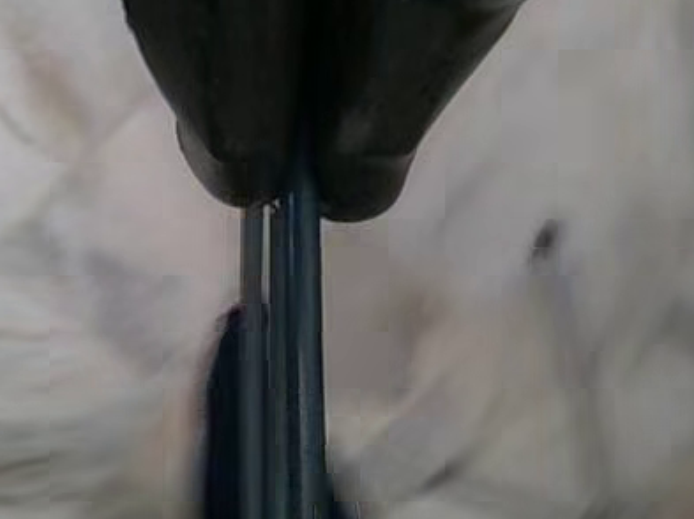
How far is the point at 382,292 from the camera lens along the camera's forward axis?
3.052ft

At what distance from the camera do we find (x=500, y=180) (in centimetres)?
89.2

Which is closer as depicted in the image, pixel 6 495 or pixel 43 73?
pixel 43 73

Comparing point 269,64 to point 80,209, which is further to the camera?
point 80,209

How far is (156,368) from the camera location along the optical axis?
0.89 m

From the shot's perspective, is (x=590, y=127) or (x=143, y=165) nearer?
(x=143, y=165)

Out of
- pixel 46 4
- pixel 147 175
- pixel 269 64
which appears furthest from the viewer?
pixel 147 175

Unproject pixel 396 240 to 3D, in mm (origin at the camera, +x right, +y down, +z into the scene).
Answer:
(60, -24, 894)

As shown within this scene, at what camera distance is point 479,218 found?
912 mm

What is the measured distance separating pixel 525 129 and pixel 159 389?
561 mm

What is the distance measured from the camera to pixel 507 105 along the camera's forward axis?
0.84m

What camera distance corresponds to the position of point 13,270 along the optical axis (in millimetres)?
774

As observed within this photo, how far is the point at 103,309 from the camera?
829mm

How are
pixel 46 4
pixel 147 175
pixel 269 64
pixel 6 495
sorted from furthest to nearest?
pixel 6 495 > pixel 147 175 > pixel 46 4 > pixel 269 64

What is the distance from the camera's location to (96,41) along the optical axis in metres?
0.68

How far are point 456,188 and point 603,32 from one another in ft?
0.78

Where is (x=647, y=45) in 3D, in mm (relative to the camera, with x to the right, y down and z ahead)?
(349, -251, 864)

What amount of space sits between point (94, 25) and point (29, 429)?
52.7 cm

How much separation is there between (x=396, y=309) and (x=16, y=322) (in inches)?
18.81

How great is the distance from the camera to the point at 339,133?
0.258 ft

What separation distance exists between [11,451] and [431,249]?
24.00 inches

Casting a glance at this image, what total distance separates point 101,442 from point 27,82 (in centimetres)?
49.5

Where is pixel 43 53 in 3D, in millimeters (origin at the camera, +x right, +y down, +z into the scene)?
(-297, -202, 668)
